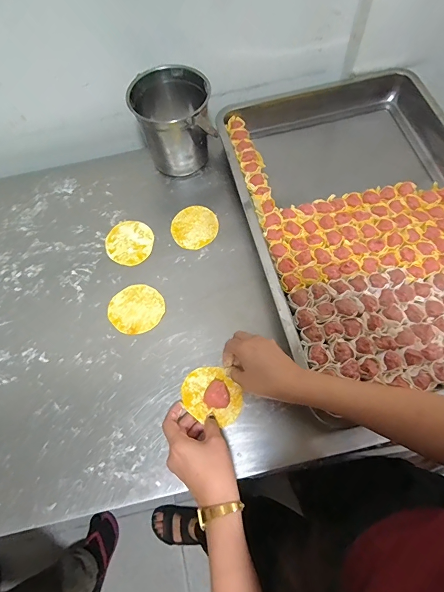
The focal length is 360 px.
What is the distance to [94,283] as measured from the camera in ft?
1.922

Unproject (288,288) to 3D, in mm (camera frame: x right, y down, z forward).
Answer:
(100, -11, 535)

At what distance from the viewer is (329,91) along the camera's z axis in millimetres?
715

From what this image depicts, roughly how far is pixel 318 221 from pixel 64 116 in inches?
19.94

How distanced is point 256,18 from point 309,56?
125 millimetres

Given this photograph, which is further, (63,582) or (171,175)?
(63,582)

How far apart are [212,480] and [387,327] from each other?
1.007 ft

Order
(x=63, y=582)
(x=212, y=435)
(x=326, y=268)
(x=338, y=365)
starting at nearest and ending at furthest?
(x=212, y=435) < (x=338, y=365) < (x=326, y=268) < (x=63, y=582)

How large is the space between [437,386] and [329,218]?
0.943ft

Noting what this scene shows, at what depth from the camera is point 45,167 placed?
0.717 metres

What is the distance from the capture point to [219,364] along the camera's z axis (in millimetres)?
521

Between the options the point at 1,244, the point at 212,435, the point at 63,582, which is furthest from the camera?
the point at 63,582

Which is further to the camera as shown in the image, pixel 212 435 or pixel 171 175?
pixel 171 175

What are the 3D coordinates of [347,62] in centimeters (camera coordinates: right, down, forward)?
(23.8, -44.1, 67.7)

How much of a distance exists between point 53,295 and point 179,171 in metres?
0.315

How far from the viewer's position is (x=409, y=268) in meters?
0.533

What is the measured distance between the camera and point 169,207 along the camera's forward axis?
25.44 inches

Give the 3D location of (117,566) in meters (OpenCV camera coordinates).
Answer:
(-0.308, 0.795, 1.051)

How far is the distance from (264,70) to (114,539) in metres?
1.288

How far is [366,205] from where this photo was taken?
584 mm

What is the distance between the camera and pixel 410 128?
687mm

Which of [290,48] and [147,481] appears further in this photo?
[290,48]

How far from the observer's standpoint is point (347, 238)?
0.561 meters
